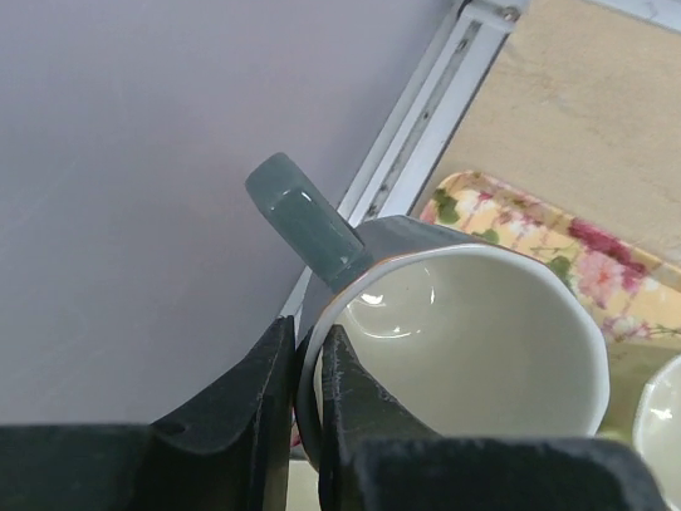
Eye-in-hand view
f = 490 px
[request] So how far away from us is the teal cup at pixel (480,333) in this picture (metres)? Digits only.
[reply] 0.165
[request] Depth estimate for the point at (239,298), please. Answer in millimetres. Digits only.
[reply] 325
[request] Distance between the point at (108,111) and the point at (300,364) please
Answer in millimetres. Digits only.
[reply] 105
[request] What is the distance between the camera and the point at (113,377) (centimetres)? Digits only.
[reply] 23.6
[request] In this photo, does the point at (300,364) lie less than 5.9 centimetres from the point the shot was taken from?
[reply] No
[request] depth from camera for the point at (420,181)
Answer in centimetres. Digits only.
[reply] 38.5
